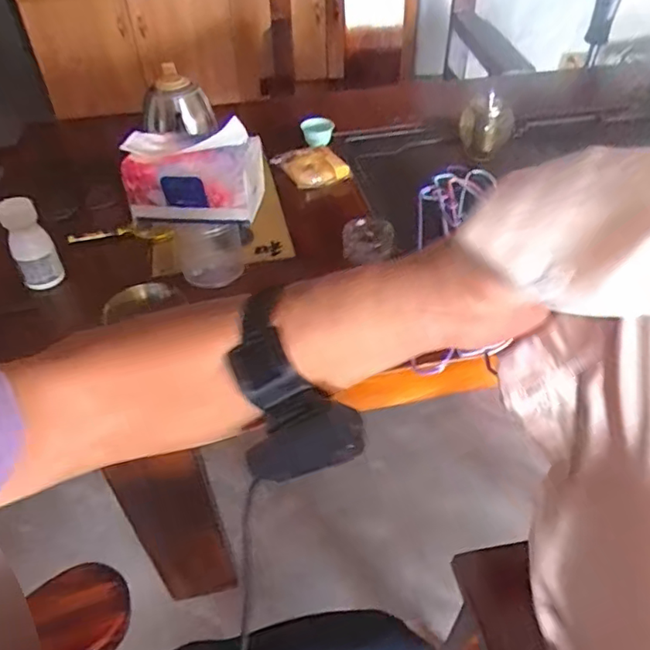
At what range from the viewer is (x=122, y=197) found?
0.679 meters

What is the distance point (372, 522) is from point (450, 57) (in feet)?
6.112

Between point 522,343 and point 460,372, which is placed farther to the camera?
point 460,372

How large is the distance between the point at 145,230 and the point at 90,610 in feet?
1.596

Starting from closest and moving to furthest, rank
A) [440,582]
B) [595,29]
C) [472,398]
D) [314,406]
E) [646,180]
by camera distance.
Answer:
[646,180], [314,406], [440,582], [472,398], [595,29]

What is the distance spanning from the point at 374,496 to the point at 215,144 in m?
0.878

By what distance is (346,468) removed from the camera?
4.111 feet

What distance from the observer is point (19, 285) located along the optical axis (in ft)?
2.341

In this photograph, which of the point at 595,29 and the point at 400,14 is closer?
the point at 595,29

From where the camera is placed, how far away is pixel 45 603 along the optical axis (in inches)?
19.05

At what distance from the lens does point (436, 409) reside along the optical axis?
1.343 meters

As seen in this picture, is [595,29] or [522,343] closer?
[522,343]

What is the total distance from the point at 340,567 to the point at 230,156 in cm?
91.2

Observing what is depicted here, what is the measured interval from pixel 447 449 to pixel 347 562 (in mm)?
342

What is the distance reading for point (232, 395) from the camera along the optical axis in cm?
34.3

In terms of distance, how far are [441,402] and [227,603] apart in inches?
25.45

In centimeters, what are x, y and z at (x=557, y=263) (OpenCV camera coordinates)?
(9.8, -2.6, 23.8)

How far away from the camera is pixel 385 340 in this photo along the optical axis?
12.26 inches

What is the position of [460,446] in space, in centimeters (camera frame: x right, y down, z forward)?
(31.8, 28.5, 131.2)

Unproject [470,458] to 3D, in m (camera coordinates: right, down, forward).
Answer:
(0.338, 0.310, 1.302)

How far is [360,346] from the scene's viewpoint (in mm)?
317

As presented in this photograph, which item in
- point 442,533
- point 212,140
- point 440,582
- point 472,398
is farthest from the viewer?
point 472,398

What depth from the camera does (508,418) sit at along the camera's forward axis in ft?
4.351
